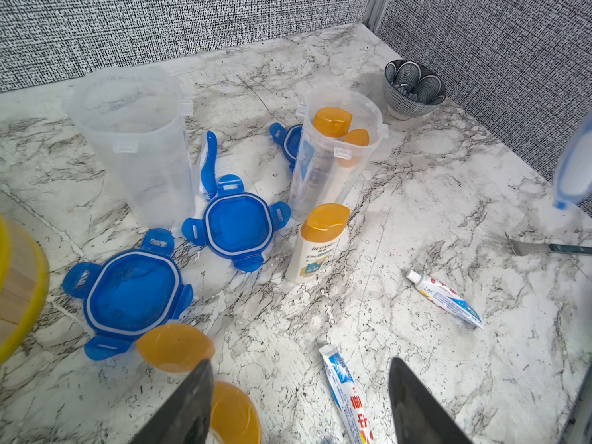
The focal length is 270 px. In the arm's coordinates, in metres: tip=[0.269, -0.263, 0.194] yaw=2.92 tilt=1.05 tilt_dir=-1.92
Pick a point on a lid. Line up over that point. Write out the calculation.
Lid: at (325, 223)
Where the gripper would land: (254, 390)
Gap right in the image ≈ 0.038 m
Gap up in the image ≈ 0.103 m
Image right, in the arm's axes = (cos(yaw), sin(yaw)) = (cos(2.92), sin(2.92)) = (-0.976, 0.220)
Image up, in the arm's axes = (-sin(yaw), cos(yaw)) = (-0.220, -0.976)
Move = gap right × image right + gap up × image up = 0.038 × (-0.976, 0.220) + 0.103 × (-0.220, -0.976) = (-0.060, -0.092) m
Target = tip + move = (0.269, -0.263) + (-0.060, -0.092) = (0.209, -0.355) m
Length of the move = √((-0.060)² + (-0.092)²) = 0.110 m
Lined up before the move (within 0.02 m)? 0.110 ≥ 0.02, so no
